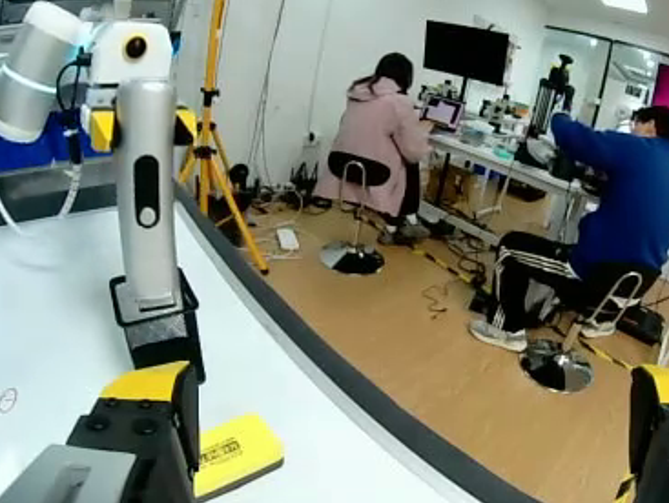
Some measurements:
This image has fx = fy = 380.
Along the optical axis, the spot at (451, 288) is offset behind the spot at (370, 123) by 0.3 meters.
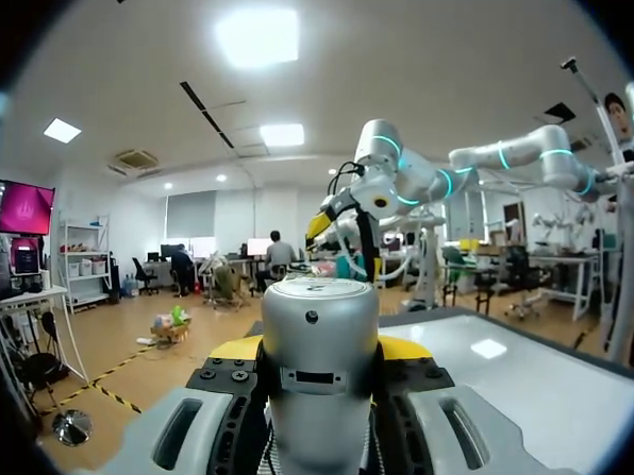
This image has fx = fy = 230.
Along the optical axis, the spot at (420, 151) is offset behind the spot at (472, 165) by 2.9 meters.
